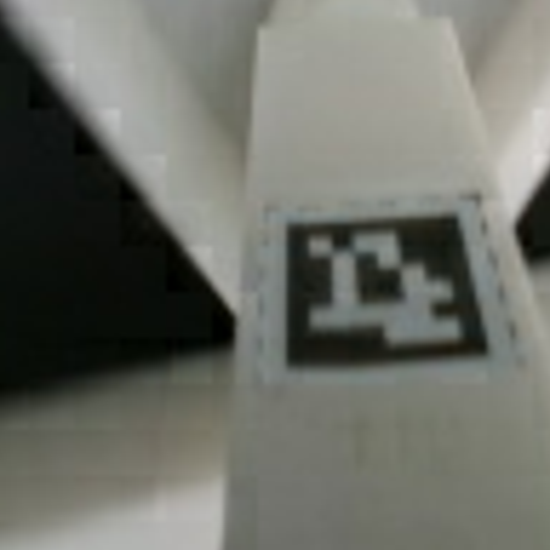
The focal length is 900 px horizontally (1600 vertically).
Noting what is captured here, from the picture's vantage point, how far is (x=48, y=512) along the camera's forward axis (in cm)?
17.1

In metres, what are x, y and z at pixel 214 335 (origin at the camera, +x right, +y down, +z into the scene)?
(-0.013, 0.007, 0.192)

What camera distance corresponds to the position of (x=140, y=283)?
188 mm

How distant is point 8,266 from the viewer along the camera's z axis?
0.187m

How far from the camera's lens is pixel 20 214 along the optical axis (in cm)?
18.5

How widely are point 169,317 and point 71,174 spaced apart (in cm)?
2.5

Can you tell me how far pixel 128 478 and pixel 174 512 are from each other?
0.034 ft

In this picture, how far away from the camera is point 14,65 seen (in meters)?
0.178

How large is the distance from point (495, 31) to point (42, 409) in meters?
0.100

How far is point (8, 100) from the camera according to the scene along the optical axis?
17.9 centimetres

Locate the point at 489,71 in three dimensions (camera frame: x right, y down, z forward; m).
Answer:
(0.043, -0.023, 0.178)

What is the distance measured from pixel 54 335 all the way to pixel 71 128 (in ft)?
0.084

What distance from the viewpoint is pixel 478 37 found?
17.6cm

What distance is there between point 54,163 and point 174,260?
0.084ft

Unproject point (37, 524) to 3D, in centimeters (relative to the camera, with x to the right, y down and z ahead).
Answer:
(-4.3, 2.6, 17.0)

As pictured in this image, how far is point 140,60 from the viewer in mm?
172

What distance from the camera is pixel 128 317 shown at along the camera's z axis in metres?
0.190
